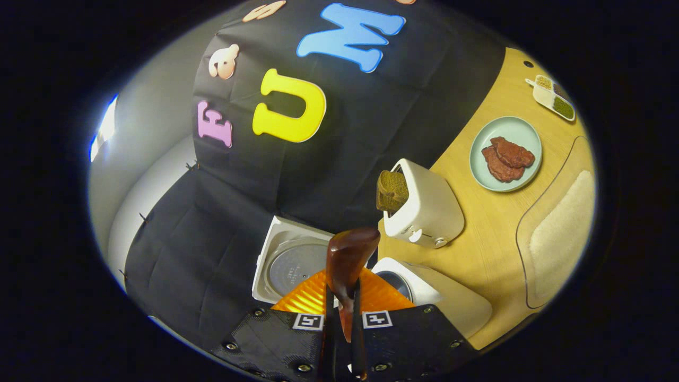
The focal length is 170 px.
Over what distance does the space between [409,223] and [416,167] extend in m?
0.171

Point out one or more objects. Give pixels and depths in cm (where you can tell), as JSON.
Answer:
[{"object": "white toaster", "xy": [427, 209], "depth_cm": 28.6}, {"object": "pale yellow wood-grain table", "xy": [493, 234]}, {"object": "wooden spoon", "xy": [348, 260], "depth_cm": 8.8}, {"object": "open white rice cooker", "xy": [408, 284], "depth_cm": 21.8}, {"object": "pale mint-green plate", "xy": [506, 127]}]

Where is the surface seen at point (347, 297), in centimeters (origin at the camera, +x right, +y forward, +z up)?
(0.4, 10.2, -8.4)

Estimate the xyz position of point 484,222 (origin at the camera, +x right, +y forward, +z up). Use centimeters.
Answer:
(30.3, 26.1, -6.6)

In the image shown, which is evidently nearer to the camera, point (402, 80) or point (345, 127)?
point (402, 80)

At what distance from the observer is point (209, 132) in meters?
0.667

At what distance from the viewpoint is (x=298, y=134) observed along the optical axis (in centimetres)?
62.3

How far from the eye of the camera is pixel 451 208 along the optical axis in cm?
31.3

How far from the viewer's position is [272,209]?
3.212ft

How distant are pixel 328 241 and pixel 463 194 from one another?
13.97 inches

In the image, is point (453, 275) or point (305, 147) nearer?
point (453, 275)

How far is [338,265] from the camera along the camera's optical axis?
9.0 cm

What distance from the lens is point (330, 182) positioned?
0.764 meters

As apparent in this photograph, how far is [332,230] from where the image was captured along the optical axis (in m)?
1.013

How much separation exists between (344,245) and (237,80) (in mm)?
833

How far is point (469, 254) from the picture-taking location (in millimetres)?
265

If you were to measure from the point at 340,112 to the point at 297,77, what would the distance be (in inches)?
8.78

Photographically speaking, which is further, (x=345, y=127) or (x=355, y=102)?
(x=345, y=127)
